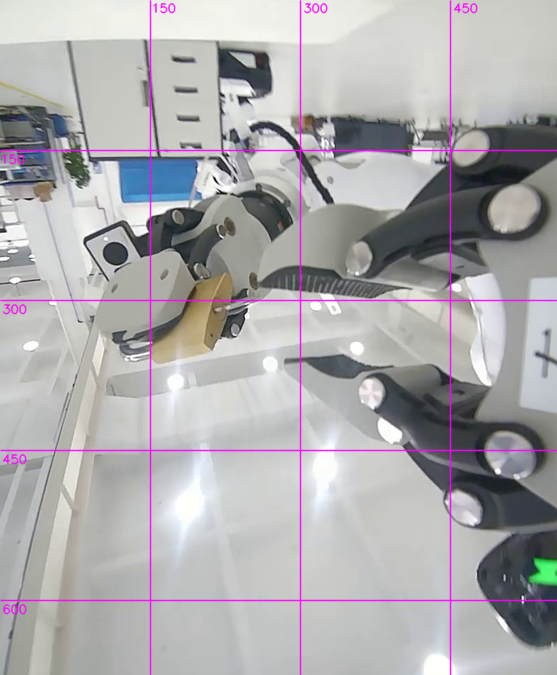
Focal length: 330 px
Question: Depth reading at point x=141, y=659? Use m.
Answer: 2.51 metres, roughly.

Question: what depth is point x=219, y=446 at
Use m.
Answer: Looks like 4.06 metres.

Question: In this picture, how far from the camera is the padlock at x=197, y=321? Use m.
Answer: It's about 0.15 metres away.

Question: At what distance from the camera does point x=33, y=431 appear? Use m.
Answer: Roughly 4.03 metres from the viewpoint.

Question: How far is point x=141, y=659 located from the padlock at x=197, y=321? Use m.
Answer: I'd say 3.76 metres.

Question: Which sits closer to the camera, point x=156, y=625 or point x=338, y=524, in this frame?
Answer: Looks like point x=156, y=625.

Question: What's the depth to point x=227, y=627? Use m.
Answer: The depth is 2.71 metres.

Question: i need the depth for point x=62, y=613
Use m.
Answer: I'd say 2.60 metres.

